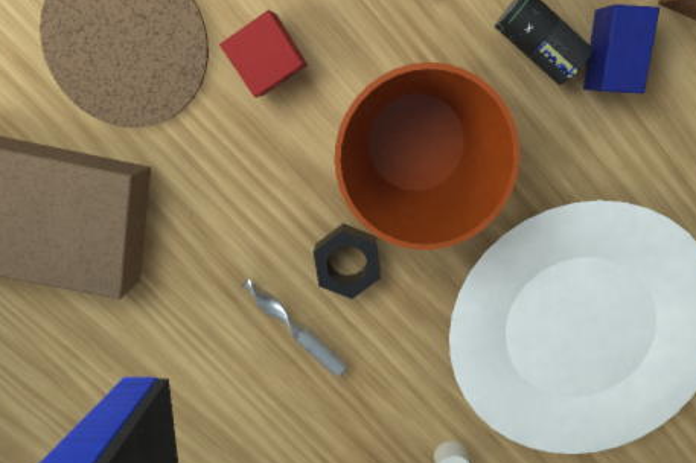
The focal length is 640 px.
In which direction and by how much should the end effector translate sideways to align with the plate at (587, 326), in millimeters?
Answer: Around 123 mm to the right.
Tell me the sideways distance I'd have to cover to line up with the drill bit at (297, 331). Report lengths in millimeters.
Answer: 68 mm to the left.
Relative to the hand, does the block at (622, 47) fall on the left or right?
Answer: That's right.
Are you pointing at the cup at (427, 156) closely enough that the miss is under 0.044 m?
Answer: Yes
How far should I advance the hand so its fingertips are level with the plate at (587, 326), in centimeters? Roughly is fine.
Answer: About 29 cm, forward only.
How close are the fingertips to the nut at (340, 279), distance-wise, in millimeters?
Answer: The gap is 290 mm.
